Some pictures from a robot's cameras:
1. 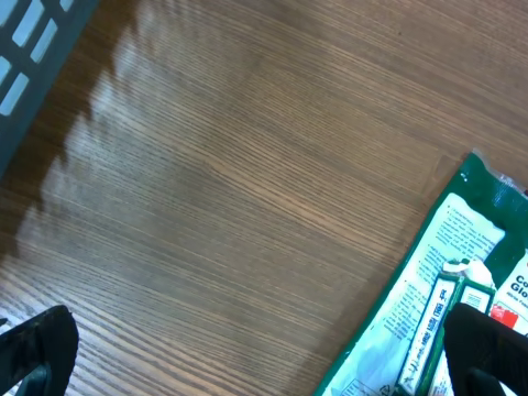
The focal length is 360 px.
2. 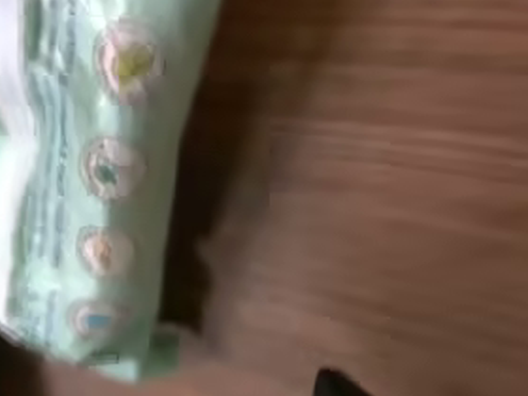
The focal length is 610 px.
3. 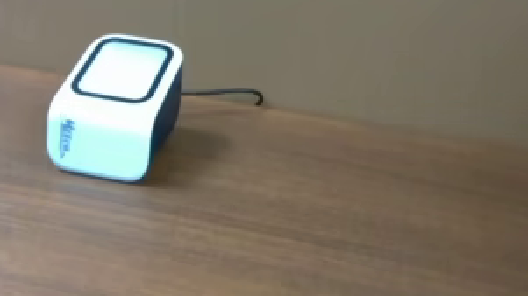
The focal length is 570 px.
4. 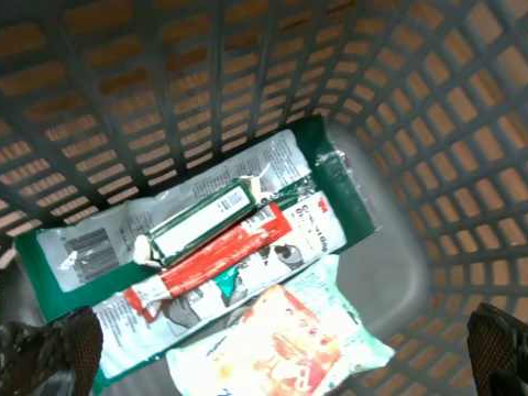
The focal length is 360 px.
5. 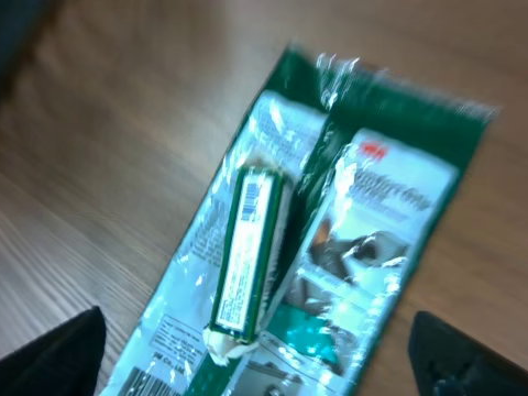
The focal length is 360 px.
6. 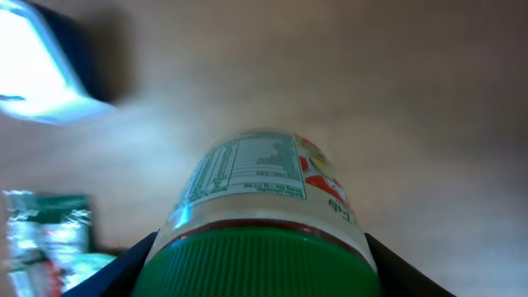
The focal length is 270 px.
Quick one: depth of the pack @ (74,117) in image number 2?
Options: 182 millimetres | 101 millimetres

101 millimetres

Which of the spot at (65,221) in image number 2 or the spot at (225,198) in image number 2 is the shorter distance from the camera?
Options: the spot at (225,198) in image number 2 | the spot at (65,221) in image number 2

the spot at (65,221) in image number 2

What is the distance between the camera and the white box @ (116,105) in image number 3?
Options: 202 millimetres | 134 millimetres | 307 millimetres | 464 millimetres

464 millimetres

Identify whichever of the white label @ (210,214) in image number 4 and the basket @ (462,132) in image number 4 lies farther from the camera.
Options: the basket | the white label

the white label

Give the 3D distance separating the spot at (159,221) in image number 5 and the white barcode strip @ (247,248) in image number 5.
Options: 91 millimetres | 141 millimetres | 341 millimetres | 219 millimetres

91 millimetres

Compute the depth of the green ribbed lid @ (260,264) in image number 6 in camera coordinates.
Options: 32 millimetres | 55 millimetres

55 millimetres

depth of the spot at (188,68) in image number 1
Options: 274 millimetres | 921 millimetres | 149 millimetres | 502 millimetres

274 millimetres

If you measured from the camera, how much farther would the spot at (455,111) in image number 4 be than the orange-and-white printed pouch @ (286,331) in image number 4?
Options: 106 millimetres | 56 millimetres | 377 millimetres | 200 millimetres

56 millimetres

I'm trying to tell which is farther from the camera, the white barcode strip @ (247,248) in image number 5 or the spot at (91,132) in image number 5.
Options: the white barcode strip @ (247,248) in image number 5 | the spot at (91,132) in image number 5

the spot at (91,132) in image number 5

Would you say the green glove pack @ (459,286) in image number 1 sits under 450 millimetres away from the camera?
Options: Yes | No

Yes

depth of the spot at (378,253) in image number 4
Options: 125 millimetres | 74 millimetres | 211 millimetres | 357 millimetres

357 millimetres

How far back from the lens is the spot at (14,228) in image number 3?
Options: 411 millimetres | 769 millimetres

411 millimetres

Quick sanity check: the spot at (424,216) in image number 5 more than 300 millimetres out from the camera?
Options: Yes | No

No

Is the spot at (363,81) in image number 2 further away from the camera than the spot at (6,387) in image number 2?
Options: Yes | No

No

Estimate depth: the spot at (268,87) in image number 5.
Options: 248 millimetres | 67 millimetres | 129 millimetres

248 millimetres

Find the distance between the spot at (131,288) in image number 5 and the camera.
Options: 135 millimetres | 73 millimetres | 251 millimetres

251 millimetres

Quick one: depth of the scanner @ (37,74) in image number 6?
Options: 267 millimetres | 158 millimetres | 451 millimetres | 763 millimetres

267 millimetres

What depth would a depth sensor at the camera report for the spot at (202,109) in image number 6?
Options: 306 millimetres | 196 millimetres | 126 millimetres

306 millimetres

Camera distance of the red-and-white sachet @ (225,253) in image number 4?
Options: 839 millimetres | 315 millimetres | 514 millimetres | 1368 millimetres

315 millimetres

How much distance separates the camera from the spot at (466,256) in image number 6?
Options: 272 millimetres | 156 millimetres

272 millimetres

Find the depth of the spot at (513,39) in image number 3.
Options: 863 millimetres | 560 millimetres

560 millimetres

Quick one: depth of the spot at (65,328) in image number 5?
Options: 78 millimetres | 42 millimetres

78 millimetres

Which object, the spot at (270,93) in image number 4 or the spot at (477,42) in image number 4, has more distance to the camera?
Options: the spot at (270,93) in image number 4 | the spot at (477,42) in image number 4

the spot at (270,93) in image number 4

